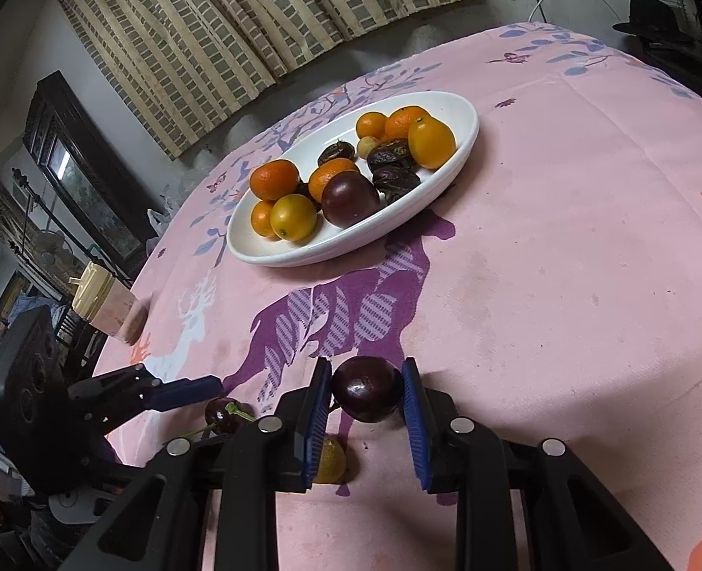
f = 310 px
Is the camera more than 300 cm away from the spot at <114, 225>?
No
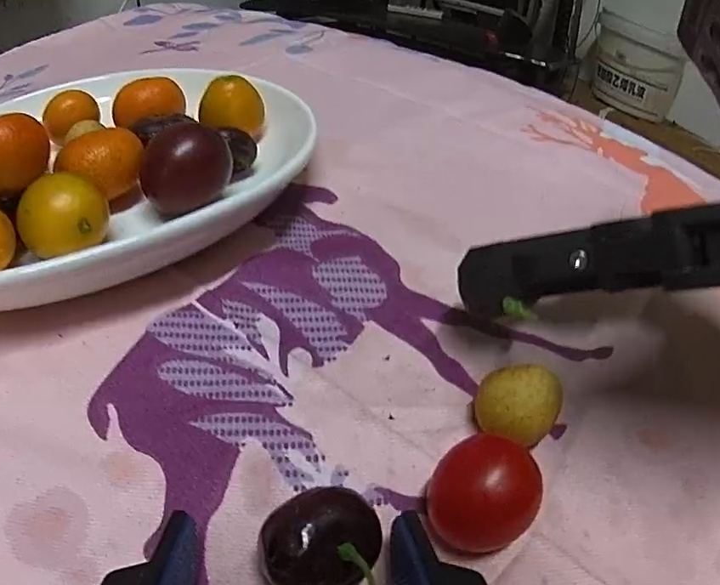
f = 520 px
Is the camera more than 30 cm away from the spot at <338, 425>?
No
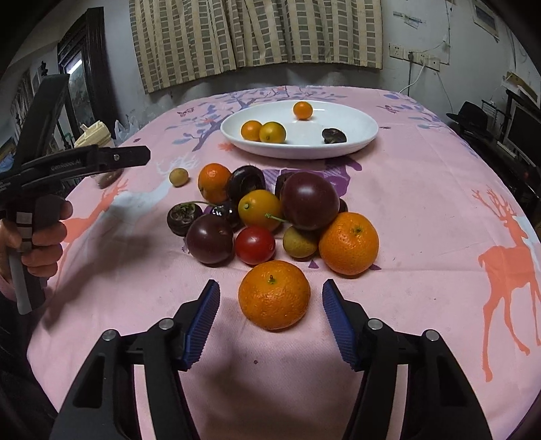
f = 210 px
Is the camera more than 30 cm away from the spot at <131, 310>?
No
